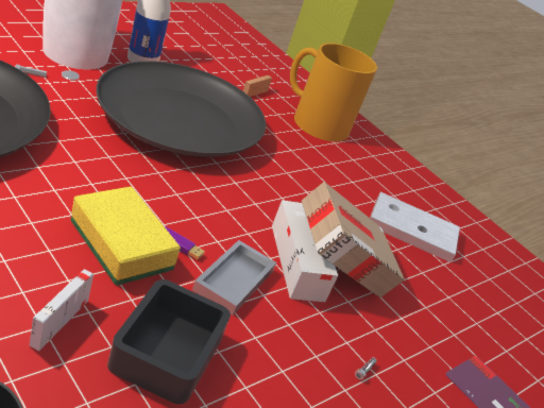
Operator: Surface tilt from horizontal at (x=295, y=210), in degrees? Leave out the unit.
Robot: 0
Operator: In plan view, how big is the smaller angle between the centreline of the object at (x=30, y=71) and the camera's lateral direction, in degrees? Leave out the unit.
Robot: 6
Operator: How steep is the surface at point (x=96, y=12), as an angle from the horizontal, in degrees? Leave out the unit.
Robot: 89
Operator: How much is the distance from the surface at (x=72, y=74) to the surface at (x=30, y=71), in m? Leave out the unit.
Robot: 0.05
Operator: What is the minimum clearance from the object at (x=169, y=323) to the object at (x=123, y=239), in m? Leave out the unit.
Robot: 0.03
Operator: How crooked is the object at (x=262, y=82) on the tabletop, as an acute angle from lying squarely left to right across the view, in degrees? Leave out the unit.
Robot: 52
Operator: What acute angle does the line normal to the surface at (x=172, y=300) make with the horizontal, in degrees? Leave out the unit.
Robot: 0
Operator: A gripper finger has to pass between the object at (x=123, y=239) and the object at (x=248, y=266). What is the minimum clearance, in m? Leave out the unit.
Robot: 0.03
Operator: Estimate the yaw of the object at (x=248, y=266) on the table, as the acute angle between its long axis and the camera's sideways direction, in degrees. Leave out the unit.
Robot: 62
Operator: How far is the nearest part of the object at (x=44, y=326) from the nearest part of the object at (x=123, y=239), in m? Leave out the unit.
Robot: 0.03
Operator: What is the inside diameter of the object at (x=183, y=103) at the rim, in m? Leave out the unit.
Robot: 0.21
